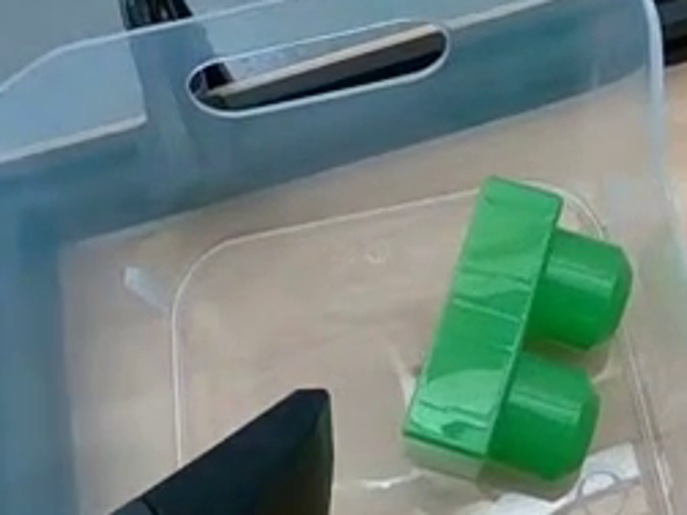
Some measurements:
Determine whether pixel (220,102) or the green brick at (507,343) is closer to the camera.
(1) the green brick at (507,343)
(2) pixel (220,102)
1

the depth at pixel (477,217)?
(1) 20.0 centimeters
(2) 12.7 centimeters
1

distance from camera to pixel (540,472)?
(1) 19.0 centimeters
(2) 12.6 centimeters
1

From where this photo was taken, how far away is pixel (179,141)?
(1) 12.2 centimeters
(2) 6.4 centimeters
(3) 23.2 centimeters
3

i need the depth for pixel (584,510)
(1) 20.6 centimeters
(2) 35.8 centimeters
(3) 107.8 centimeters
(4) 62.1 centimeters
1

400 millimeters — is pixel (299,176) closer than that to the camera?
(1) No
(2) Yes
2

